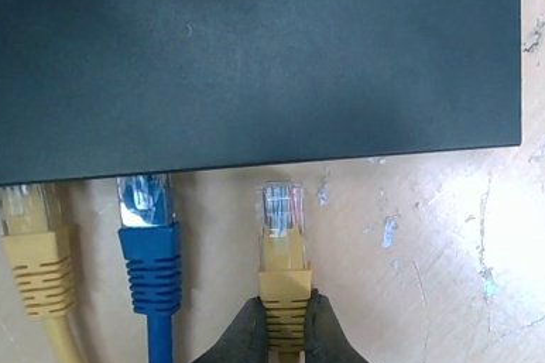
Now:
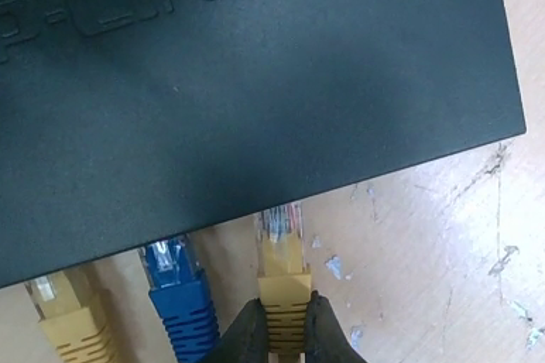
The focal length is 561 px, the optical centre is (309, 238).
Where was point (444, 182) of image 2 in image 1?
hidden
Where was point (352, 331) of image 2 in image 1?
[385, 222]
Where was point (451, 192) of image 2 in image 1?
hidden
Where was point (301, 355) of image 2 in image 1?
on the gripper
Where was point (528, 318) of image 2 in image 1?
out of view
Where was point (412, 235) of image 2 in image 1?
hidden
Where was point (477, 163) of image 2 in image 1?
hidden
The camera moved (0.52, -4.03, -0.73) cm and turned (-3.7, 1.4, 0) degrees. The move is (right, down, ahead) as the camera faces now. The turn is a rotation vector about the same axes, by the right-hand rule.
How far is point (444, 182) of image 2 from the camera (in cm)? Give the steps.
In image 1: hidden, so can't triangulate
Depth by eye ≈ 14.9 cm
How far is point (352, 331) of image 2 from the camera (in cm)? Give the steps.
In image 1: (385, 222)
Lens distortion: small
With the camera's turn undone = (385, 222) rotated by (3.7, -1.4, 0) degrees = (371, 186)
Parallax in y = 186 − 331 = -145 px
Pixels from centre = 186 − 238 = -52 px
Depth = (focal length × move down − pixels from centre × move ahead) ÷ parallax = (561 × (-4.03) − (-52) × (-0.73)) ÷ (-145) = (-2260.83 − 37.96) ÷ (-145) = -2298.79 ÷ (-145) = 15.9 cm
